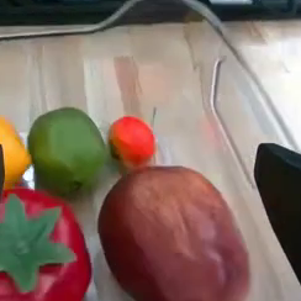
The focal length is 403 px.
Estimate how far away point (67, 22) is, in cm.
36.6
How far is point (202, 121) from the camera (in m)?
0.30
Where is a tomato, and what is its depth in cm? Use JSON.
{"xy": [32, 253], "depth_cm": 16.2}
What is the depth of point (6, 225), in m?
0.17
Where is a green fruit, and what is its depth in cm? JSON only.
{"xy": [67, 149], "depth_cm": 22.6}
